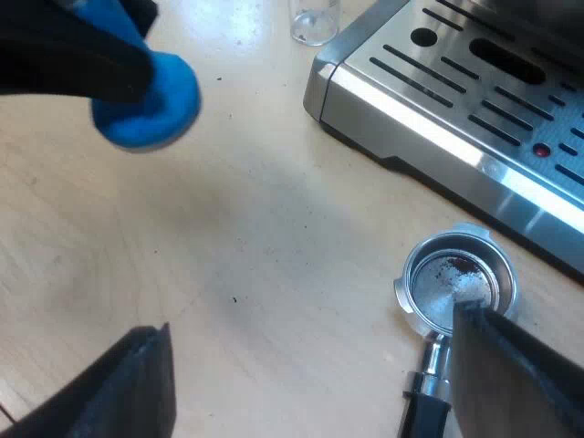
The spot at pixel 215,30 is 0.000 m above the table.
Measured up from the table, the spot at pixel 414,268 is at 0.060 m.
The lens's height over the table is 0.336 m.
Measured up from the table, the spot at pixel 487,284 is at 0.048 m.
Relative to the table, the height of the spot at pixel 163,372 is 0.229 m.
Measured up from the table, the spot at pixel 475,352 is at 0.235 m.
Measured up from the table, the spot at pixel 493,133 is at 0.054 m.
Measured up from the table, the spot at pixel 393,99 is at 0.055 m.
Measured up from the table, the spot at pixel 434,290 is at 0.045 m.
